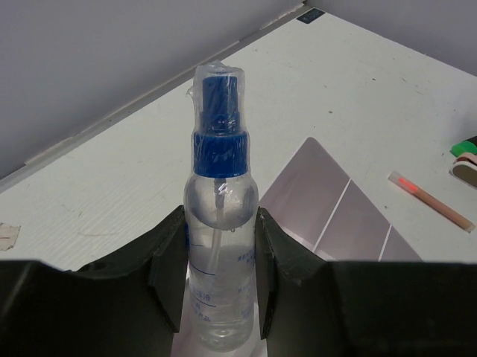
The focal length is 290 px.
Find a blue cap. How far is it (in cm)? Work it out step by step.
Location: (220, 139)
Endpoints: (220, 76), (220, 177)
Apparent span = 177 − 76 = 101 px
Physical span ≈ 3.8 cm
Distance = focal length × physical span / apparent span = 290 × 3.8 / 101 = 10.9 cm
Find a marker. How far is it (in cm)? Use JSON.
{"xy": [395, 178], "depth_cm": 40.8}
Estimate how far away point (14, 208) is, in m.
0.306
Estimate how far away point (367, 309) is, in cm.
3.1
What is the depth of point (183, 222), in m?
0.123
